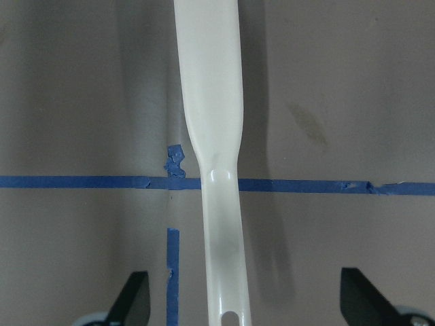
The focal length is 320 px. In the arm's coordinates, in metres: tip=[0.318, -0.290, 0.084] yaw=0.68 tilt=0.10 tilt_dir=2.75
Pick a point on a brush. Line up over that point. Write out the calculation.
Brush: at (212, 102)
Where the gripper would land: (240, 249)
Error right in the image ≈ -0.016 m
Error up in the image ≈ 0.095 m
Image right, in the arm's axes = (cos(yaw), sin(yaw)) = (cos(0.68), sin(0.68)) = (0.778, 0.629)
Image up, in the arm's axes = (-sin(yaw), cos(yaw)) = (-0.629, 0.778)
Move = error right × image right + error up × image up = -0.016 × (0.778, 0.629) + 0.095 × (-0.629, 0.778) = (-0.072, 0.064) m
Target = tip + move = (0.318, -0.290) + (-0.072, 0.064) = (0.246, -0.226) m
Distance to move = √((-0.072)² + 0.064²) = 0.096 m
Already lined up (within 0.02 m)? 0.096 ≥ 0.02, so no
